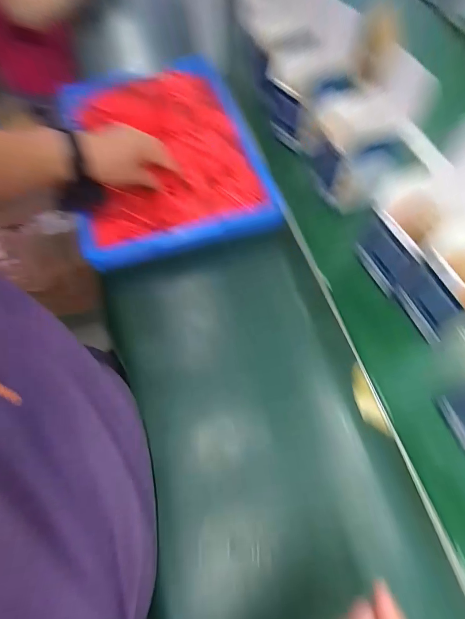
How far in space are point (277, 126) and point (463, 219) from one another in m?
0.35

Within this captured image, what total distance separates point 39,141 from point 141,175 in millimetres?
141

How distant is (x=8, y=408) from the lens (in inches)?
8.40

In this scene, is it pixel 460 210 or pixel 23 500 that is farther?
pixel 460 210

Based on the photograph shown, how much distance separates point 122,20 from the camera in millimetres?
1075

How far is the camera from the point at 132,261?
18.49 inches

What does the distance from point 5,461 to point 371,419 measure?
35.9 cm

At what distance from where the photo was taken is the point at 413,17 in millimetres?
574

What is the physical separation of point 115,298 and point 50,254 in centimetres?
10.1

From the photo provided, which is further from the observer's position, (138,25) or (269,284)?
(138,25)

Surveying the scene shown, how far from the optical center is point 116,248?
1.486 feet

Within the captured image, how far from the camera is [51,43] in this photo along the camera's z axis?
2.491 ft

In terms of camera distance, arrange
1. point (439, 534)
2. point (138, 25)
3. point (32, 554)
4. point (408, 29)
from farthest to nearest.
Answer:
point (138, 25), point (408, 29), point (439, 534), point (32, 554)

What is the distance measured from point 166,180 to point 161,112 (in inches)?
9.06

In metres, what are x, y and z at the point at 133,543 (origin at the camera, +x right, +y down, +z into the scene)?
(-0.080, 0.189, 0.263)

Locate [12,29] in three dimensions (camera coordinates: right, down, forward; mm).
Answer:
(-501, -637, 742)

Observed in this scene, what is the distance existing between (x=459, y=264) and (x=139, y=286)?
1.335 ft

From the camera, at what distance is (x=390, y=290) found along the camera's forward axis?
1.467 feet

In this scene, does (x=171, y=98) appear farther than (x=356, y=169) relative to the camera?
Yes

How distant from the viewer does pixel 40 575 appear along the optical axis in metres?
0.19

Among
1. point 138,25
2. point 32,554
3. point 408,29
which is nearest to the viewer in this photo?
point 32,554

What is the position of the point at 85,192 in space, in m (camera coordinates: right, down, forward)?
(-0.203, -0.163, 0.453)

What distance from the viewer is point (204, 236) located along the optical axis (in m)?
0.47
